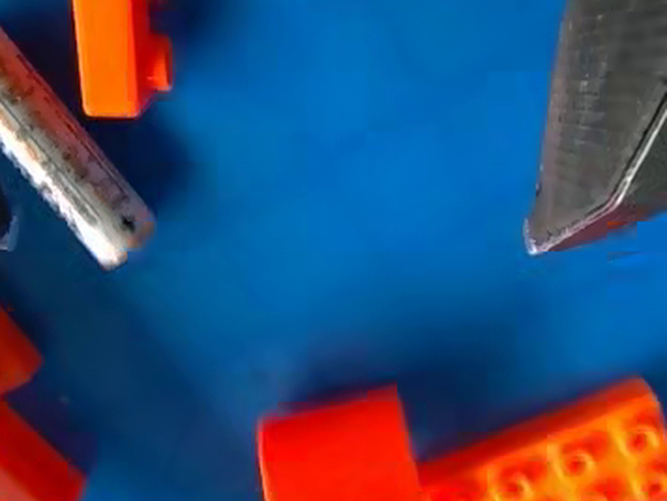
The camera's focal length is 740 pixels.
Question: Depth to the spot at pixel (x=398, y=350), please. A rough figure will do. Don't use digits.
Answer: Sixteen centimetres.

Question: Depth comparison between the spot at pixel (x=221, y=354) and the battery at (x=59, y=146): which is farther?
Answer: The spot at pixel (x=221, y=354).

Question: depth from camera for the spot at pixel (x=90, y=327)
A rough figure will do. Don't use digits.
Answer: Sixteen centimetres.

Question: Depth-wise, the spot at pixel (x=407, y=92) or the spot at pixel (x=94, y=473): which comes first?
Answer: The spot at pixel (x=407, y=92).

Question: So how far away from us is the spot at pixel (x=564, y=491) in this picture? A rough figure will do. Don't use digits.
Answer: Sixteen centimetres.

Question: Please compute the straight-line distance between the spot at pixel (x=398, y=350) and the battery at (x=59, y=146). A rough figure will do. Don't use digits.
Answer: Eight centimetres.

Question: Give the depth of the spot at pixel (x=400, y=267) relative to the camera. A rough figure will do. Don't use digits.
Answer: Fifteen centimetres.

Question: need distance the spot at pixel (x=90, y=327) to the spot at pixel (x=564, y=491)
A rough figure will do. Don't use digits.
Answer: Eleven centimetres.

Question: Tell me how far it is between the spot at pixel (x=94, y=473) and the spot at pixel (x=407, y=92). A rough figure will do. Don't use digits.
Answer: Eleven centimetres.

